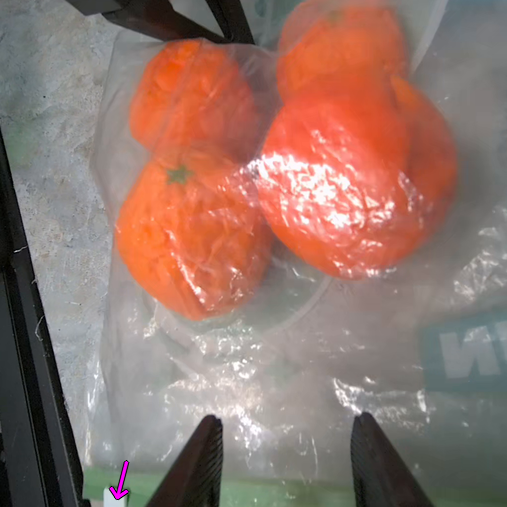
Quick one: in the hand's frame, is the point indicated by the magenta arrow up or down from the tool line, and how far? 7.8 cm down
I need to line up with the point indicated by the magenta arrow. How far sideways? 7.5 cm left
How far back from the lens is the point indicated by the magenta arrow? 15.2 cm
